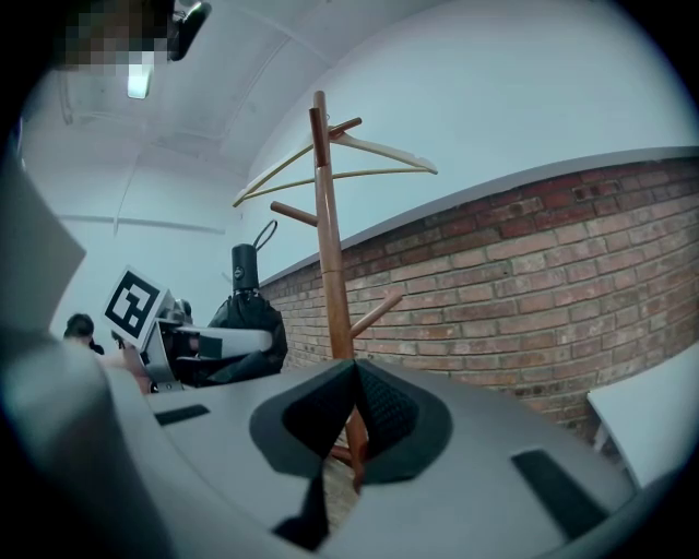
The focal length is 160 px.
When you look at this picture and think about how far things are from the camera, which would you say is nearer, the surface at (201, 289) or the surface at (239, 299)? surface at (239, 299)
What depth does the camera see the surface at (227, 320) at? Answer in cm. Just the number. 15.7
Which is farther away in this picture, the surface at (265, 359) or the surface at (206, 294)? surface at (206, 294)
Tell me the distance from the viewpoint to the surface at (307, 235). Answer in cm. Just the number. 83.3
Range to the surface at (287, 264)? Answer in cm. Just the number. 95.8
